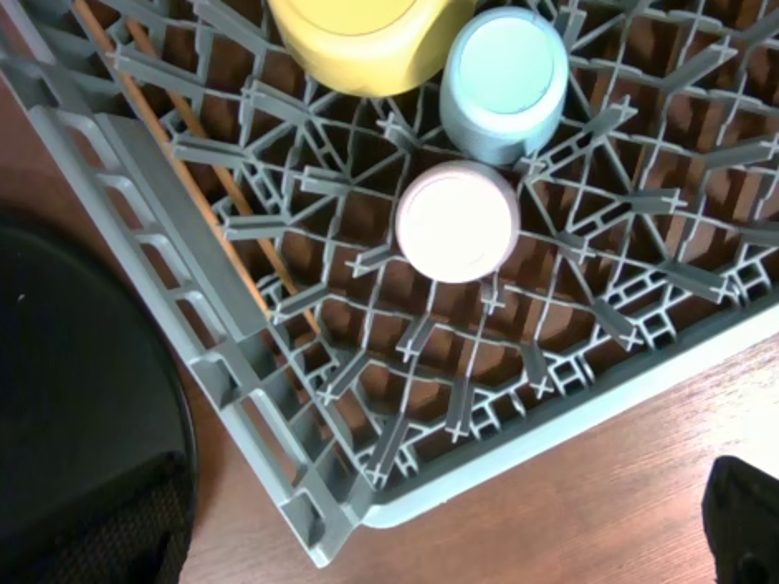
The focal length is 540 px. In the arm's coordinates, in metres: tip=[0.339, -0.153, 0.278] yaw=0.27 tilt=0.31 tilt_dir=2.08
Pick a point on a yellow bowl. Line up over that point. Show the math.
Yellow bowl: at (369, 37)
Going straight down, the gripper lands at: (478, 287)
Error right in the image: about -0.055 m
Error up in the image: about 0.136 m
Image right, in the arm's axes = (cos(yaw), sin(yaw)) = (cos(0.27), sin(0.27)) = (0.964, 0.267)
Image up, in the arm's axes = (-sin(yaw), cos(yaw)) = (-0.267, 0.964)
Move = error right * image right + error up * image up = -0.055 * (0.964, 0.267) + 0.136 * (-0.267, 0.964) = (-0.089, 0.116) m
Goal = tip + move = (0.339, -0.153) + (-0.089, 0.116) = (0.250, -0.037) m
Length of the move = sqrt((-0.089)^2 + 0.116^2) = 0.146 m
Lined up already (within 0.02 m)? 0.146 >= 0.02, so no
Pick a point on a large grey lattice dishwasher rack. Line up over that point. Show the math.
Large grey lattice dishwasher rack: at (733, 196)
Going straight down, the gripper lands at: (478, 287)
Error right in the image: about 0.167 m
Error up in the image: about 0.062 m
Image right, in the arm's axes = (cos(yaw), sin(yaw)) = (cos(0.27), sin(0.27)) = (0.964, 0.267)
Image up, in the arm's axes = (-sin(yaw), cos(yaw)) = (-0.267, 0.964)
Move = error right * image right + error up * image up = 0.167 * (0.964, 0.267) + 0.062 * (-0.267, 0.964) = (0.144, 0.104) m
Goal = tip + move = (0.339, -0.153) + (0.144, 0.104) = (0.483, -0.049) m
Length of the move = sqrt(0.144^2 + 0.104^2) = 0.178 m
Lined up already (within 0.02 m)? 0.178 >= 0.02, so no
